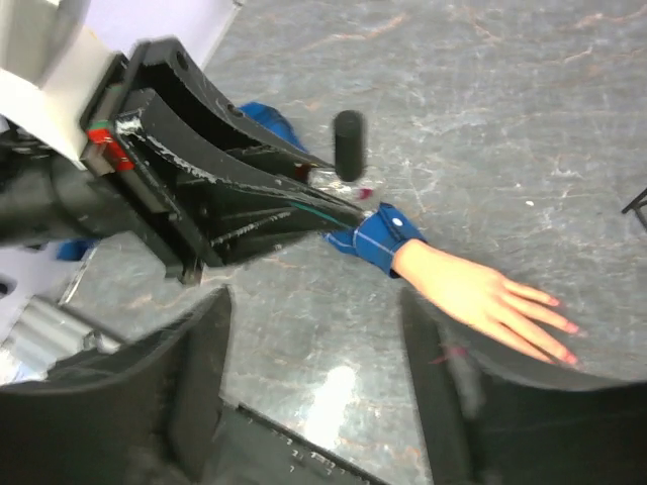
Hey, is the black cylindrical cap near (349, 121) within 100 mm of your fingertips right now? Write 1 for yes and 0 for no.
1

Left or right: which way must the jaws travel to line up with the blue plaid sleeve near (385, 231)?
right

